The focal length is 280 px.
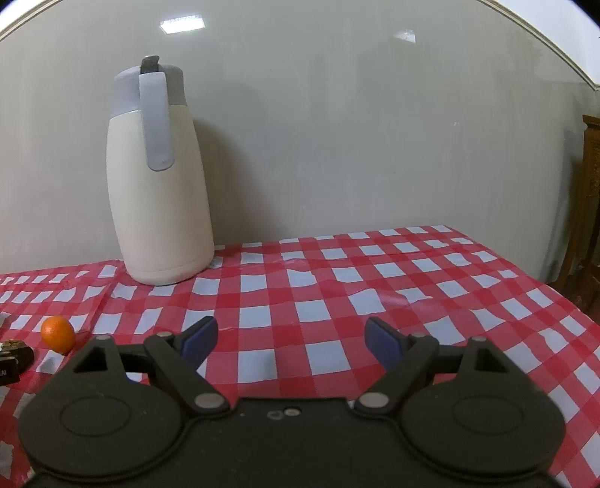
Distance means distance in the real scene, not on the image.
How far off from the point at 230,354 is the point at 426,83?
51.4 centimetres

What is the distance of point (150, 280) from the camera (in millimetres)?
310

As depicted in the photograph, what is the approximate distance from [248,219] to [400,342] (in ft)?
1.23

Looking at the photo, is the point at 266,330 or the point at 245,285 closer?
the point at 266,330

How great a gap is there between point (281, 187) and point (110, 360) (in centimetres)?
38.9

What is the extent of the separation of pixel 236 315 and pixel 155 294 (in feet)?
0.36

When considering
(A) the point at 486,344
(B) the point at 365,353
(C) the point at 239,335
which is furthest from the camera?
(C) the point at 239,335

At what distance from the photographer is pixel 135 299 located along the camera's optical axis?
0.29 m

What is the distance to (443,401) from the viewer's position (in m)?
0.05

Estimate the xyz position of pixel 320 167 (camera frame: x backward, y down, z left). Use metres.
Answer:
(-0.426, -0.137, -0.044)

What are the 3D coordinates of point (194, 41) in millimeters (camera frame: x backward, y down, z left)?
(-316, -324, 149)

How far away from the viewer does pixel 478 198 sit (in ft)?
1.62

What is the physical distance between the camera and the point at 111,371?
62 mm

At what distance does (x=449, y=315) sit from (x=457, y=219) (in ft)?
1.15

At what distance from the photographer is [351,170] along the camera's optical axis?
435 mm

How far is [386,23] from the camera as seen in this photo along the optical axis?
336mm

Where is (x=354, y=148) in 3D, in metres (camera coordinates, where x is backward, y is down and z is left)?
(-0.421, -0.171, -0.100)

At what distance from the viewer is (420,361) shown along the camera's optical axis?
0.236ft

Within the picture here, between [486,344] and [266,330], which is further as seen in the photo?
[266,330]

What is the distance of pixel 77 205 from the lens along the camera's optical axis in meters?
0.38

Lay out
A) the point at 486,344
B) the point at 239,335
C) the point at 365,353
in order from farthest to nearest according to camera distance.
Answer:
the point at 239,335 → the point at 365,353 → the point at 486,344

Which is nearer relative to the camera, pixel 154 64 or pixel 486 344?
pixel 486 344

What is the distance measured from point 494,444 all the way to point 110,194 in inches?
15.01
